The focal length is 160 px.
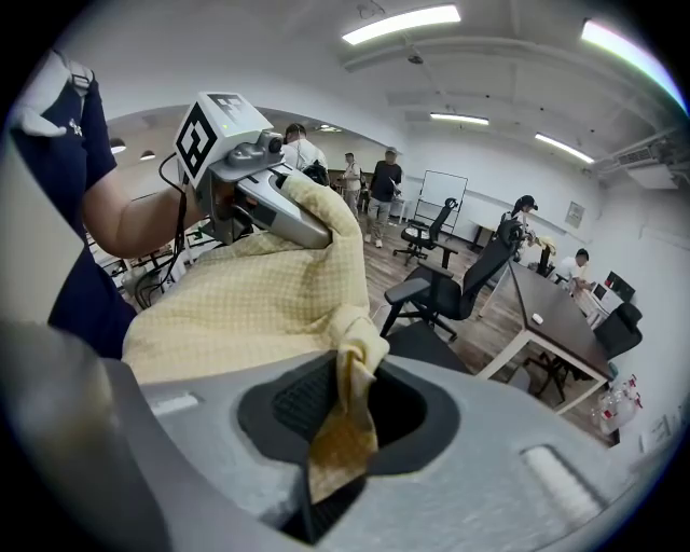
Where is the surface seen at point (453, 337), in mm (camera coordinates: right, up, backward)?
(1055, -667, -1406)

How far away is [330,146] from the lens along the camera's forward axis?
538.5cm

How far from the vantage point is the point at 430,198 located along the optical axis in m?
4.454

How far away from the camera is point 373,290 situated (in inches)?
80.88

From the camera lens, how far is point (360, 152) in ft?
15.936

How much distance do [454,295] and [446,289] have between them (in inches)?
3.34

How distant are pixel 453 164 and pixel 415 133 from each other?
1.581 metres

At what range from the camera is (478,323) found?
1.647 m

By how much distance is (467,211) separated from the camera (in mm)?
4054

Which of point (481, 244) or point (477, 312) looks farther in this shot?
point (481, 244)

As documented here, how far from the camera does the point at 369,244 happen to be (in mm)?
3330

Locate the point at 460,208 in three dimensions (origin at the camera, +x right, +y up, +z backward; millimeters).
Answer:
(3374, 1883, -4142)

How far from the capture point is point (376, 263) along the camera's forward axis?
264.5 centimetres

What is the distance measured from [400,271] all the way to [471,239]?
353.2 centimetres

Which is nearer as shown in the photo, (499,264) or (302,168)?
(499,264)

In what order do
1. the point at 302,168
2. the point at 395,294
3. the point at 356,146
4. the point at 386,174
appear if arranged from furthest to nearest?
the point at 356,146, the point at 386,174, the point at 302,168, the point at 395,294

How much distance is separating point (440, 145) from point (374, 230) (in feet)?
12.128

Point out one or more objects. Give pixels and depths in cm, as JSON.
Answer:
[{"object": "whiteboard", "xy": [443, 189], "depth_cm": 409.9}]
